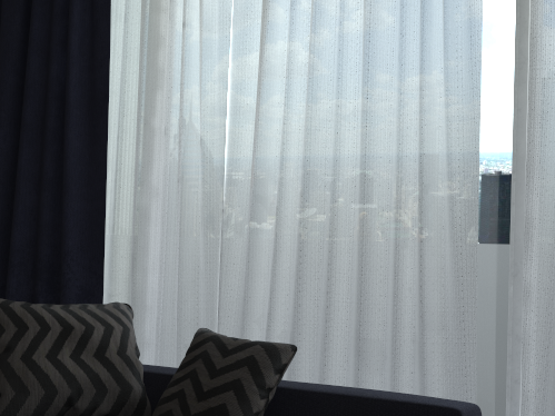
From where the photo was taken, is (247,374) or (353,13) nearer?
(247,374)

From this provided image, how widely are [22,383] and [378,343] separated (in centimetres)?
136

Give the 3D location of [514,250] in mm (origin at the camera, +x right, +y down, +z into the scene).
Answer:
(855, 155, 3589)

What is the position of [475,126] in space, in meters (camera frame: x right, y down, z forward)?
(0.72, -0.30, 3.61)

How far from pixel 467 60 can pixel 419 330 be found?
3.32 feet

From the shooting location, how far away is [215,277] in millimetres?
4141

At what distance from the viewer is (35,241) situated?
4595mm

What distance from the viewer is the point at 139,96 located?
14.3 ft

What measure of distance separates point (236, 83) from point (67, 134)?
881 millimetres

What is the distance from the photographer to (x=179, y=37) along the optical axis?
14.3ft

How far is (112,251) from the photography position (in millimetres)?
4413

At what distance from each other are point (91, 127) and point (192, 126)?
0.53m

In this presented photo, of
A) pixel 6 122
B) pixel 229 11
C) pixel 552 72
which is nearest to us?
pixel 552 72

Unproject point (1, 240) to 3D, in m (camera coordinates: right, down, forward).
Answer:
(-1.33, 0.16, 4.69)

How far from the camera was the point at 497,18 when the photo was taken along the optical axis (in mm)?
3724

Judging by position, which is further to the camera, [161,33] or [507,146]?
[161,33]

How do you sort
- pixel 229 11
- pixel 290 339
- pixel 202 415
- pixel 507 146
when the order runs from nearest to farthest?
pixel 202 415 < pixel 507 146 < pixel 290 339 < pixel 229 11

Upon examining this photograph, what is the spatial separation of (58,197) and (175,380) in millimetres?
1621

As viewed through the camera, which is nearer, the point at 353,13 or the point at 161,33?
the point at 353,13

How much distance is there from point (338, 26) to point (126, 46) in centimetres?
108

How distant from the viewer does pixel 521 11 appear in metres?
3.65

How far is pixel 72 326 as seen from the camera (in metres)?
3.34

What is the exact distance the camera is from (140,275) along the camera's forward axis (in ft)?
14.2
